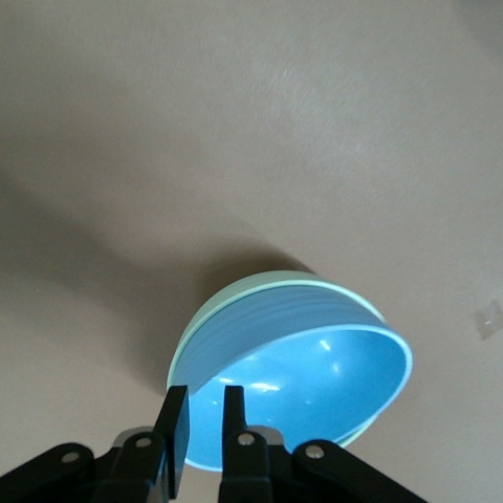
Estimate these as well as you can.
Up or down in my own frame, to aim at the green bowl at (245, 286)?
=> Up.
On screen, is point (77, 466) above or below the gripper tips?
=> Below.
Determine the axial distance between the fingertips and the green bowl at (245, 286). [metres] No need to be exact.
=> 0.05 metres.
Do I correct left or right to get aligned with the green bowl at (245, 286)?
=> Right.
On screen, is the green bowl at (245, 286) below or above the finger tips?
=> Above.
